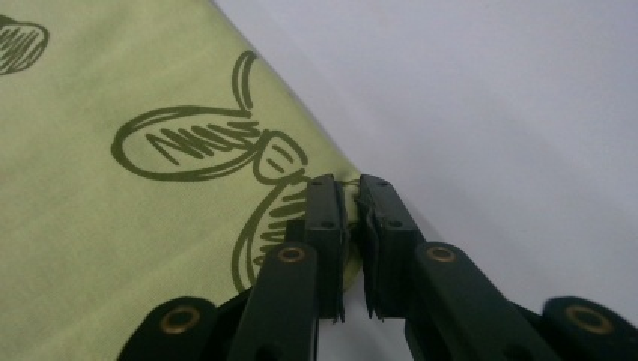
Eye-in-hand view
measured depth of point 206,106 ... 15.5 cm
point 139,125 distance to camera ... 15.1 cm
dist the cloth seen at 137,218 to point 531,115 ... 17.0 cm
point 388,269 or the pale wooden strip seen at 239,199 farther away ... Not found
